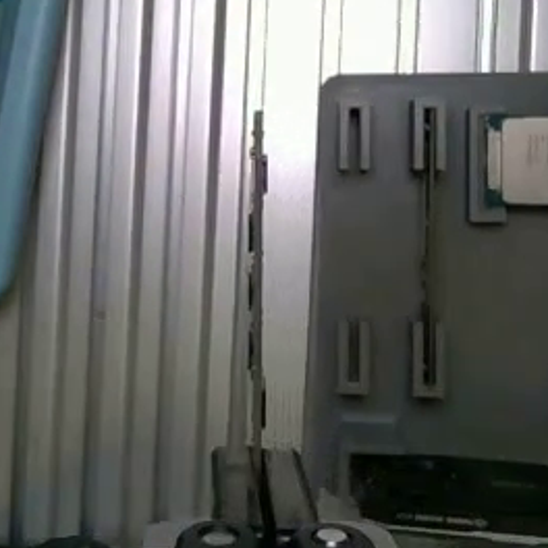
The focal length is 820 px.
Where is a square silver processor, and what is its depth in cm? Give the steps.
Pixel: (540, 156)
Edge pixels: (540, 117), (540, 206)
Apparent size = 206 - 117 = 89 px
True size ~ 4.4 cm
Depth = focal length * true size / apparent size = 820 * 4.4 / 89 = 40.5 cm
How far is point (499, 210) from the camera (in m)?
0.406
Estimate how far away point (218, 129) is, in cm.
44.2
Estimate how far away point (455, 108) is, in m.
0.417
